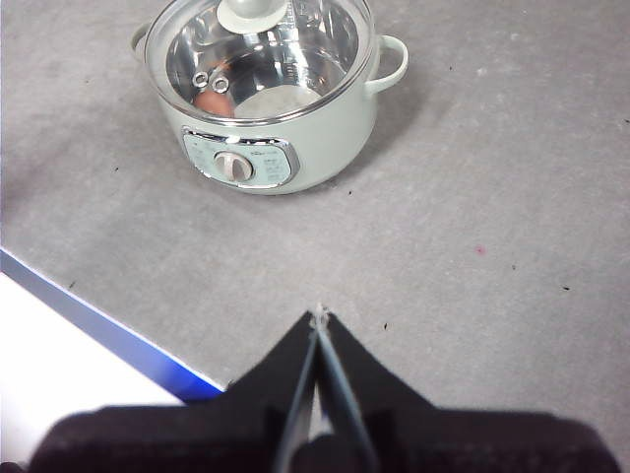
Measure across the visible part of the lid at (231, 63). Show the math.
Real size ≈ 22.4 cm
Endpoints: (146, 63), (366, 63)
Size in pixels = 366 − 146 = 220 px
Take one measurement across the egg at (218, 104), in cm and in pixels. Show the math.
Real size ≈ 4.8 cm
Endpoints: (195, 96), (233, 109)
Size in pixels = √((233 − 195)² + (109 − 96)²) = 40 px
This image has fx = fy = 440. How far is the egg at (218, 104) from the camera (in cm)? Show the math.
Depth = focal length × real size / size in pixels = 440 × 4.8 / 40 = 52.8 cm
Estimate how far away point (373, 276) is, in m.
0.470
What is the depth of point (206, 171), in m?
0.475
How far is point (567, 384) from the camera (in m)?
0.405
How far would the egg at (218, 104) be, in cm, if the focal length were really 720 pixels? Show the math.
Depth = focal length × real size / size in pixels = 720 × 4.8 / 40 = 86.4 cm
